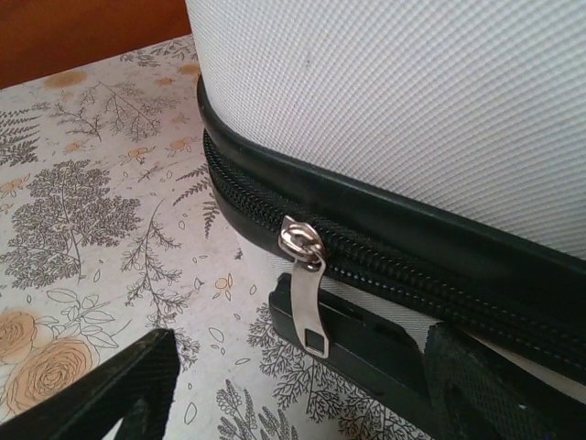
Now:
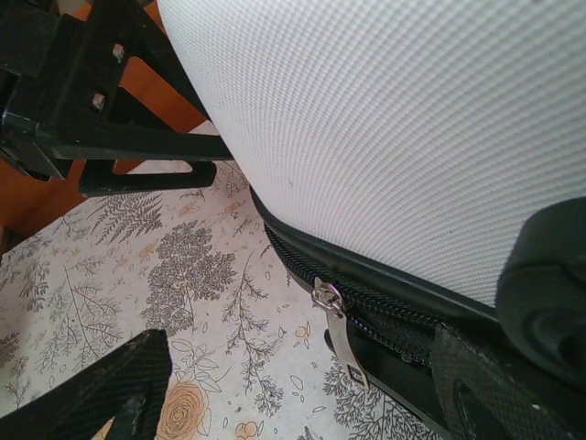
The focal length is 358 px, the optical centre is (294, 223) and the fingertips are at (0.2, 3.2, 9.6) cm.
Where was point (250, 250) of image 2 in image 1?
[160, 198]
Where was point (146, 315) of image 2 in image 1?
[6, 260]
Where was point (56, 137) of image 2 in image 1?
out of view
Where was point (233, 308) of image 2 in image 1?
[137, 256]
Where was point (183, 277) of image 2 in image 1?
[67, 219]
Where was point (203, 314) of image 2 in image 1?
[95, 262]
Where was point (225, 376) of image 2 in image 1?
[124, 329]
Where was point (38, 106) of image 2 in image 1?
out of view
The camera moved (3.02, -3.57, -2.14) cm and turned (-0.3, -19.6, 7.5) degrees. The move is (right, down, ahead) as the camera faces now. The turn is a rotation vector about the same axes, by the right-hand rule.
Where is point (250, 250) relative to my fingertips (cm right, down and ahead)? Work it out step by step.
Match in image 1: (160, 198)
Lens distortion: small
Corrected for the turn = (160, 198) rotated by (0.3, 19.6, -7.5) degrees = (286, 207)
Parallax in y = 207 - 250 = -43 px
Pixels from centre = 207 - 223 = -16 px
Depth = (focal length × move down - pixels from centre × move ahead) / parallax = (358 × (-3.57) - (-16) × (-2.14)) / (-43) = (-1278.06 - 34.24) / (-43) = -1312.3 / (-43) = 30.5 cm
Right of the camera = (x - centre x) × depth / focal length = (250 - 294) × 30.5 / 358 = -3.7 cm
Down from the camera = (y - centre y) × depth / focal length = (250 - 223) × 30.5 / 358 = 2.3 cm
From the fingertips = (right, down, depth) - fingertips = (-3.7, 2.3, 30.5) - (0.2, 3.2, 9.6) = (-3.9, -0.9, 20.9) cm
Between the fingers? no
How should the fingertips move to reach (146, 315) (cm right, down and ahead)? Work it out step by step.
Match in image 1: (6, 260)
Lens distortion: small
Corrected for the turn = (6, 260) rotated by (0.3, 19.6, -7.5) degrees = (175, 276)
Parallax in y = 276 - 315 = -39 px
Pixels from centre = 276 - 223 = 53 px
Depth = (focal length × move down - pixels from centre × move ahead) / parallax = (358 × (-3.57) - 53 × (-2.14)) / (-39) = (-1278.06 - (-113.42)) / (-39) = -1164.64 / (-39) = 29.9 cm
Right of the camera = (x - centre x) × depth / focal length = (146 - 294) × 29.9 / 358 = -12.4 cm
Down from the camera = (y - centre y) × depth / focal length = (315 - 223) × 29.9 / 358 = 7.7 cm
From the fingertips = (right, down, depth) - fingertips = (-12.4, 7.7, 29.9) - (0.2, 3.2, 9.6) = (-12.6, 4.5, 20.3) cm
Between the fingers? no
